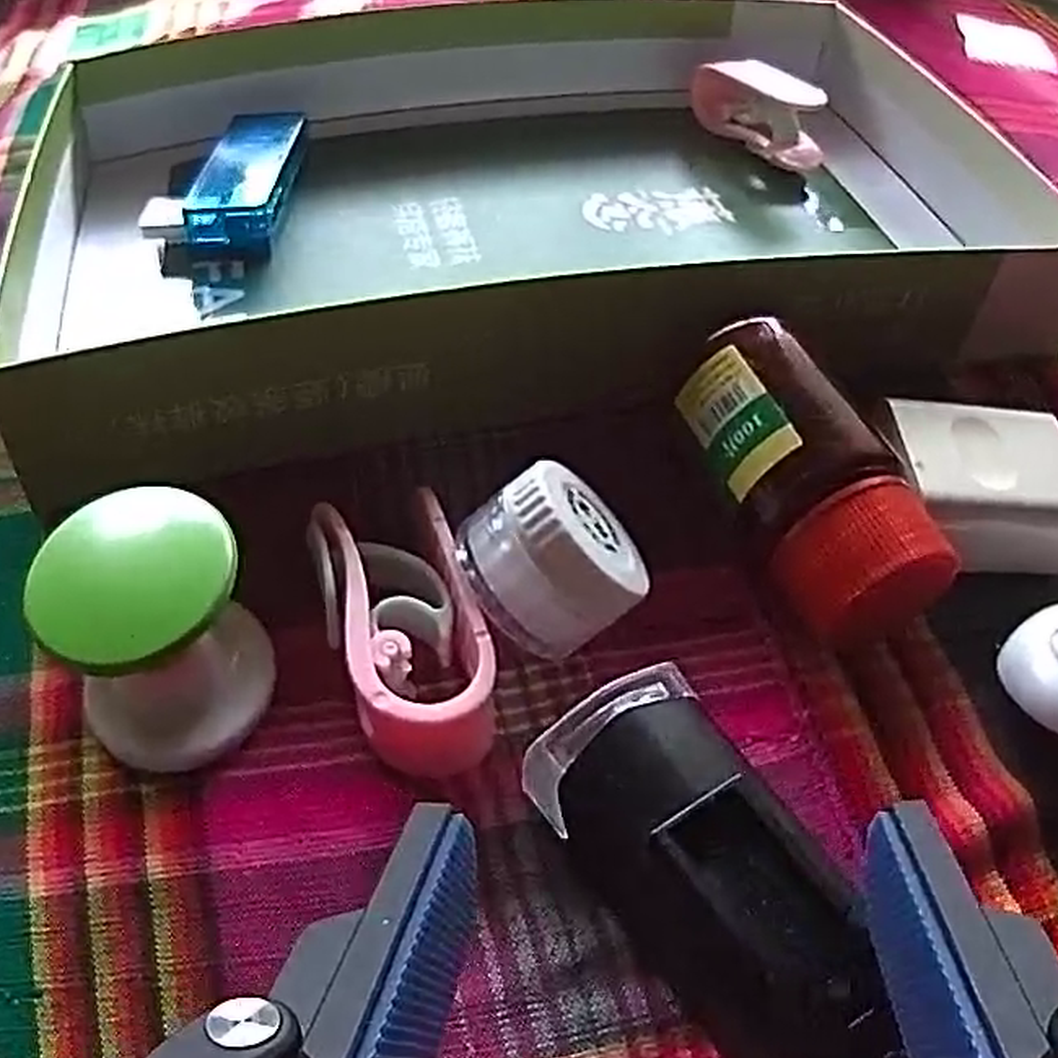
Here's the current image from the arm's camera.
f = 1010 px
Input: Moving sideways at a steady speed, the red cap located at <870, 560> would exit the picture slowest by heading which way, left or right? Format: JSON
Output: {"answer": "left"}
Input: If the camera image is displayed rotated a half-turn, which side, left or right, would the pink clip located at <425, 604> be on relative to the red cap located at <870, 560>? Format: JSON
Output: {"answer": "right"}
